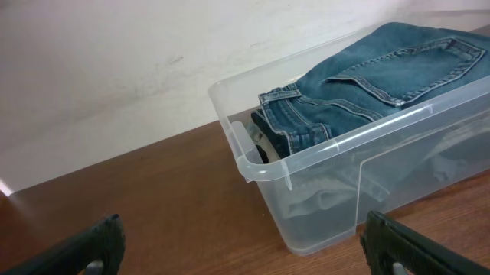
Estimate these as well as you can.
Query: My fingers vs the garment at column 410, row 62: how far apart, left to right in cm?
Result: Right: 21.6 cm.
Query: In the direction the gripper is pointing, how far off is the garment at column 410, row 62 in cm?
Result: Approx. 26.3 cm.
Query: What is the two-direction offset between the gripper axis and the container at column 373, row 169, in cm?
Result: Right: 11.6 cm and down: 5.2 cm.
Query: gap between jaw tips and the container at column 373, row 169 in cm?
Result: Approx. 17.4 cm.
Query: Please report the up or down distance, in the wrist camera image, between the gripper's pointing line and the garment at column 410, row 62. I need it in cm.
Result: Up: 2.0 cm.
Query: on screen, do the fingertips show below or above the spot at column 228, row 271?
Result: Above.
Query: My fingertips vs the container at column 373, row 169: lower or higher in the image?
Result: Lower.
